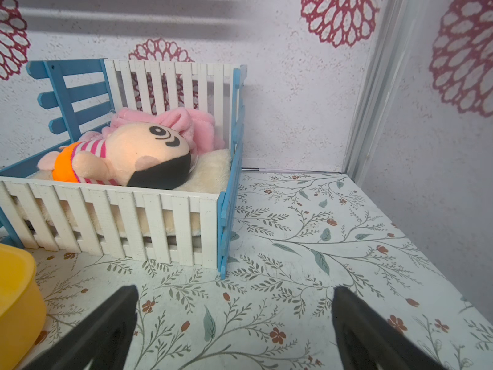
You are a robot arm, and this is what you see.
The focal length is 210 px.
If this image were spun half a turn, would the gripper appear left of the plush doll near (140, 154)?
A. yes
B. no
A. yes
If the arm is centered on the plush doll and needs to be centered on the toy crib, does it move left or right in the camera view?
A. left
B. right
A. left
Which edge of the image, left or right, is the toy crib closer to than the gripper is?
A. right
B. left
B. left
